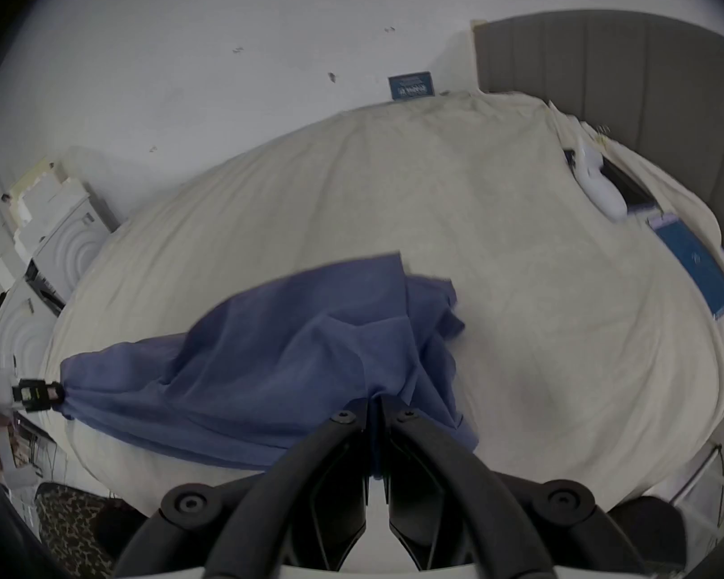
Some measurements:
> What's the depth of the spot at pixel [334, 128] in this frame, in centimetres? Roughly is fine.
Around 68 cm
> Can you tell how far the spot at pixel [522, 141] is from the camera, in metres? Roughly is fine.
Around 0.32 m
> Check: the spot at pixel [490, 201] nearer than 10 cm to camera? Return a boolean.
False
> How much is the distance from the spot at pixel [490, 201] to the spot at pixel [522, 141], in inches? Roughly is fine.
Around 8 in
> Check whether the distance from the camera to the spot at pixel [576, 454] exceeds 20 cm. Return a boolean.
False
